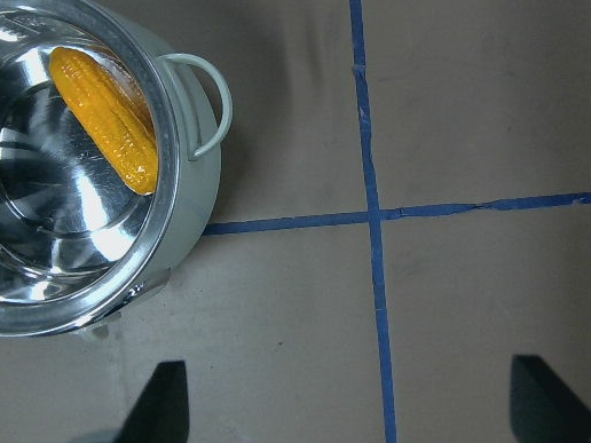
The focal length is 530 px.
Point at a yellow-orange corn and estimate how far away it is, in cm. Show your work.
Pixel: (121, 127)
Endpoints: (88, 132), (132, 99)
Apparent span = sqrt((132 - 88)^2 + (132 - 99)^2) = 55 px
Actual span: about 4.2 cm
Distance from the camera = focal length * actual span / apparent span = 530 * 4.2 / 55 = 40.5 cm
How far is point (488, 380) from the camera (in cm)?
47.2
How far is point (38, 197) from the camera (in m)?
0.457
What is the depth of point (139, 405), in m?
0.121
